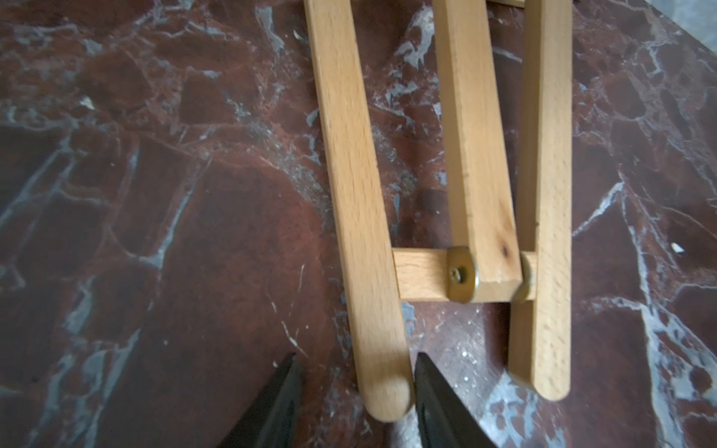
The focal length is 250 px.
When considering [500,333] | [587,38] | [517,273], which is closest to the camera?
[517,273]

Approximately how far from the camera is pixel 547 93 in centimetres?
11.3

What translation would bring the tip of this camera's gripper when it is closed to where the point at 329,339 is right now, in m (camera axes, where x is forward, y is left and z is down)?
(0.008, 0.011, -0.005)

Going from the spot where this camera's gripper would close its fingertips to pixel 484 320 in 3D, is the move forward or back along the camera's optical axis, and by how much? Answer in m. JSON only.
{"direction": "forward", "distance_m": 0.022}

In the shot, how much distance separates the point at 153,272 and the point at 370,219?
0.088m

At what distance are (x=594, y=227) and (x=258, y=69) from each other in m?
0.203

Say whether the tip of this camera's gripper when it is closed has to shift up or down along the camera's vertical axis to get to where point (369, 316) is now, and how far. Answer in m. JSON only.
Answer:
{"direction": "up", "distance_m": 0.019}

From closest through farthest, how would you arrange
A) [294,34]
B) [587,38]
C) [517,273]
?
1. [517,273]
2. [294,34]
3. [587,38]

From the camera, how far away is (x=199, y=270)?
0.102 meters

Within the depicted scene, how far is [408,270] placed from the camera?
0.096 meters

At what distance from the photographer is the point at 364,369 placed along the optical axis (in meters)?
0.089

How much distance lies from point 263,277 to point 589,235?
0.574 feet

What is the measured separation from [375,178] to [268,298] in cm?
6.3

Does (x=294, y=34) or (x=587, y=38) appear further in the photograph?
(x=587, y=38)

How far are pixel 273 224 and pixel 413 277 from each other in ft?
0.210

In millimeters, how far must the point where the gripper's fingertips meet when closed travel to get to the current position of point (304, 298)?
32

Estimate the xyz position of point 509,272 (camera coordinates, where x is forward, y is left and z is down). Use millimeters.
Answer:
(92, -56, 17)

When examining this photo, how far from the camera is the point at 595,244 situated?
5.53 inches

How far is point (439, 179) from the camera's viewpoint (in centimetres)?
13.3

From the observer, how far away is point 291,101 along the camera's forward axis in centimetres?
13.0

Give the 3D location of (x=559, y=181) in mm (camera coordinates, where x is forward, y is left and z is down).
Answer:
(109, -88, -17)

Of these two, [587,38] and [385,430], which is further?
[587,38]

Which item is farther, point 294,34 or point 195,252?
point 294,34

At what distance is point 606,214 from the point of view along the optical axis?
14.7 centimetres

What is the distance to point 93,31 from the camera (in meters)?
0.120

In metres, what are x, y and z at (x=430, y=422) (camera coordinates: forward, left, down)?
(0.079, -0.023, 0.058)

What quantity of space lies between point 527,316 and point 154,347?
0.146 metres
